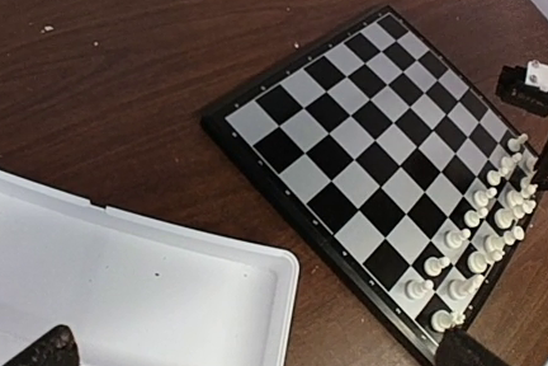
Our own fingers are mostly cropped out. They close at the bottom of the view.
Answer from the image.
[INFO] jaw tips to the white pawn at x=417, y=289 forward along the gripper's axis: 16.4 centimeters
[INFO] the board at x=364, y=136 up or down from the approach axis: Down
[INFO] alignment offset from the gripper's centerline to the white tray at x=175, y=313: Left by 5.8 centimeters and down by 14.1 centimeters
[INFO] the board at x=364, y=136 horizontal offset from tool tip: Right by 9.4 centimeters
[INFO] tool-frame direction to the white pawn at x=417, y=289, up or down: Down
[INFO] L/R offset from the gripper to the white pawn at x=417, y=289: Right by 12.4 centimeters
